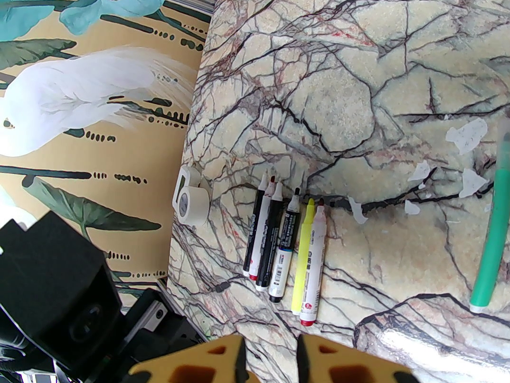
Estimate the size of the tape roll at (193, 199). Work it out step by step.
Physical size: about 6.5 cm
Edge pixels: (191, 225), (195, 187)
Apparent size = sqrt((195 - 191)^2 + (225 - 187)^2) = 38 px
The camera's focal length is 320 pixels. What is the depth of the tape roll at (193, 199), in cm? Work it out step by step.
Distance from the camera = focal length * physical size / apparent size = 320 * 6.5 / 38 = 54.7 cm
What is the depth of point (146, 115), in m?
0.707
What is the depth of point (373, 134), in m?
0.282
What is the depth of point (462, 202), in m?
0.201
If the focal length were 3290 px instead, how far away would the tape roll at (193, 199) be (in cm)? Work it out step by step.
Distance from the camera = focal length * physical size / apparent size = 3290 * 6.5 / 38 = 562.8 cm
